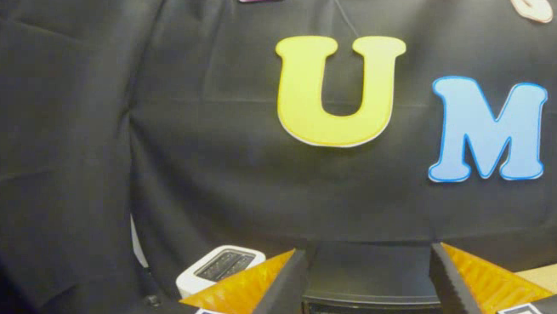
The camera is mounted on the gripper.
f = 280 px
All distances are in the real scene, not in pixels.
direct distance the spot at [502, 109]–the spot at [446, 104] - 6.5 in.
direct distance the spot at [548, 95]–the spot at [391, 202] - 23.1 in.
direct distance the spot at [539, 176]–the spot at [541, 65] - 14.9 in.
viewer distance to the spot at [541, 65] - 17.9 in.
